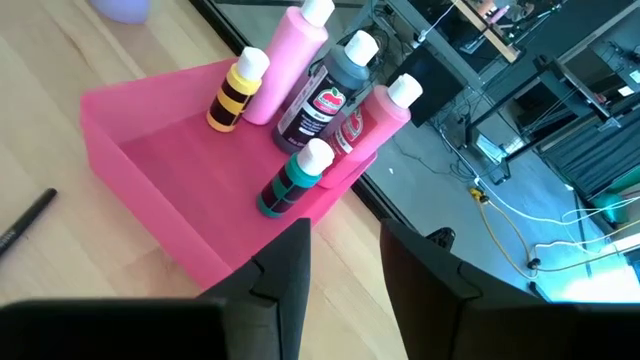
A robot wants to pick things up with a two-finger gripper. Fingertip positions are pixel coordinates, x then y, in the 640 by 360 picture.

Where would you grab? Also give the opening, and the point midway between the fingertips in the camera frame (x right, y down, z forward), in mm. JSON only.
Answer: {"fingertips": [[281, 150], [324, 190]], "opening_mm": 54, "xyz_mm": [-14, -6, 300]}

